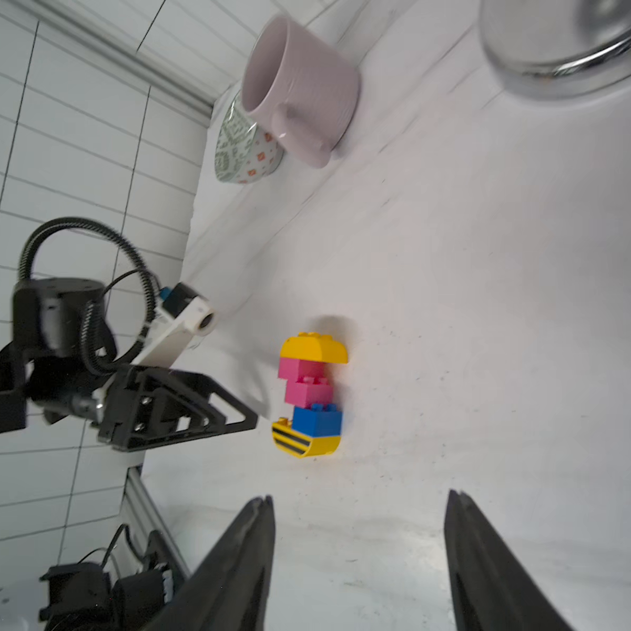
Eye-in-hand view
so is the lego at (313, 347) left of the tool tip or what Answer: yes
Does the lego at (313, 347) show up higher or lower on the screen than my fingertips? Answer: higher
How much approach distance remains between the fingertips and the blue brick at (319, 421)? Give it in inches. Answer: 6.5in
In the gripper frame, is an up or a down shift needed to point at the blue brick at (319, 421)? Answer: down
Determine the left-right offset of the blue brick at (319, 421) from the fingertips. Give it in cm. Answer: left 3.2cm
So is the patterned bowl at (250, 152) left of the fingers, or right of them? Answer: left
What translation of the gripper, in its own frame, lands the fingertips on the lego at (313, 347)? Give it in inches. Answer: left 1.6in; down 2.9in; forward 8.0in
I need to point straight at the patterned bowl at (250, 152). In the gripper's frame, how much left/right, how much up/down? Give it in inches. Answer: left 4.9in; up 2.5in
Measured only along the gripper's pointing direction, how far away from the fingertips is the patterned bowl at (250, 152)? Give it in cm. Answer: 37.7cm
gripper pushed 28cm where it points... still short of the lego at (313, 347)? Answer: no
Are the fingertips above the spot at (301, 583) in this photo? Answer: yes
